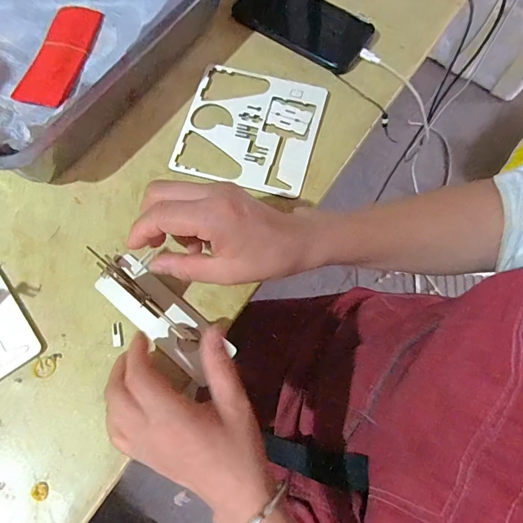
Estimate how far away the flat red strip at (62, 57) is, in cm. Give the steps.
Endpoints: (89, 8), (34, 106)
Real size ≈ 12.7 cm
Size in the image = √((89 - 34)² + (106 - 8)²) = 112 px
Focal length ≈ 380 px
Depth = focal length · real size / size in the image = 380 · 12.7 / 112 = 43.1 cm
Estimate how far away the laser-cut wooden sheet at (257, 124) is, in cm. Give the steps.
Endpoints: (185, 118), (314, 149)
Real size ≈ 14.4 cm
Size in the image = √((314 - 185)² + (149 - 118)²) = 133 px
Depth = focal length · real size / size in the image = 380 · 14.4 / 133 = 41.1 cm
